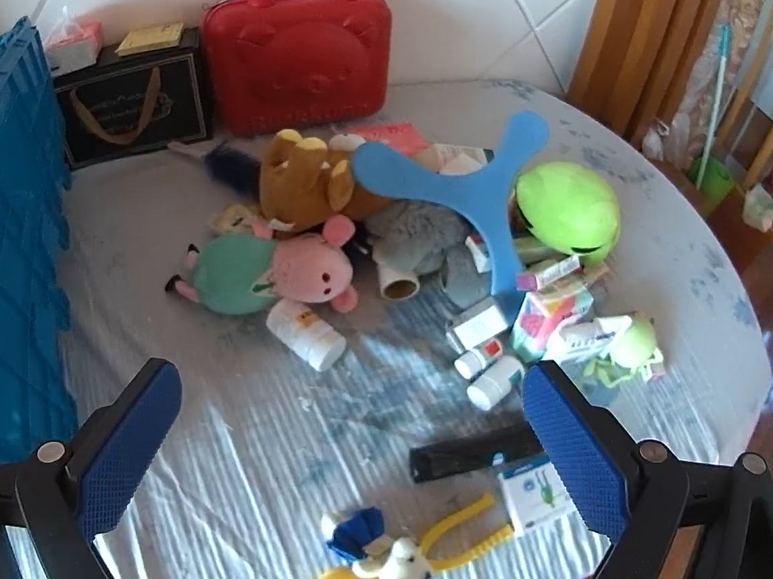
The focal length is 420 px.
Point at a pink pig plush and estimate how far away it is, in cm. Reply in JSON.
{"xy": [287, 273], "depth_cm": 40.6}
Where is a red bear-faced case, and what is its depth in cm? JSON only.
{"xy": [304, 64], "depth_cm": 59.2}
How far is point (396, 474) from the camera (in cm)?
35.5
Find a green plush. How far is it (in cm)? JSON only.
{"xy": [567, 209], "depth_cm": 41.0}
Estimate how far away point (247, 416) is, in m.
0.385
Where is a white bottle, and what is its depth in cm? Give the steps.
Pixel: (307, 334)
Endpoints: (290, 352), (319, 317)
Size in pixels = √((319 − 290)² + (352 − 317)²) = 45 px
Real size ≈ 4.7 cm
Distance from the camera = focal length × real size ÷ size in pixels = 420 × 4.7 ÷ 45 = 43.9 cm
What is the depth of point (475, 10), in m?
0.783
